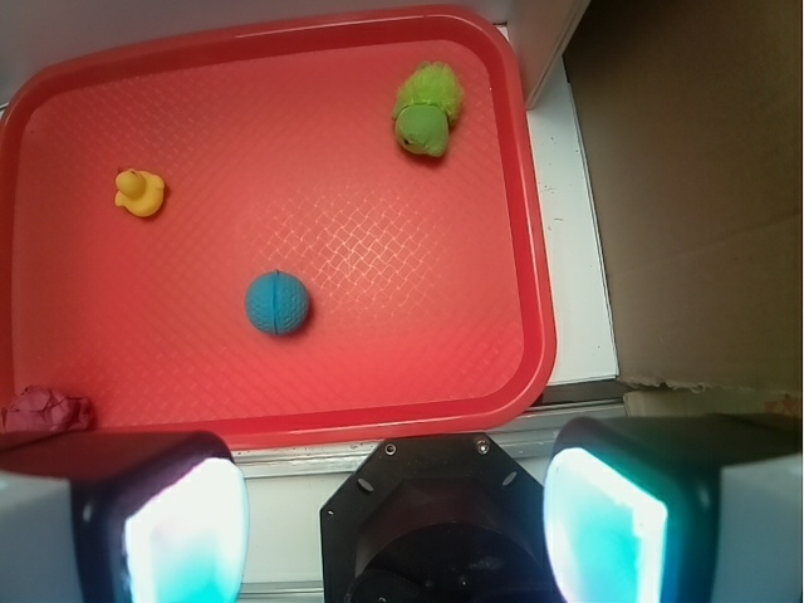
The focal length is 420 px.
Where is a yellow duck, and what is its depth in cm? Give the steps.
Location: (141, 189)
Edge pixels: (138, 216), (141, 171)
Apparent size = √((141 − 138)² + (216 − 171)²) = 45 px
Physical size ≈ 3.3 cm
Depth = focal length × physical size ÷ apparent size = 420 × 3.3 ÷ 45 = 30.8 cm
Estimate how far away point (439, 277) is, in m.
0.297
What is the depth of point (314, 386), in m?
0.291
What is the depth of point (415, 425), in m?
0.274
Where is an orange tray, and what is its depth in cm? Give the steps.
Location: (264, 124)
Edge pixels: (248, 26), (285, 443)
Apparent size = √((285 − 248)² + (443 − 26)²) = 419 px
Physical size ≈ 30.4 cm
Depth = focal length × physical size ÷ apparent size = 420 × 30.4 ÷ 419 = 30.5 cm
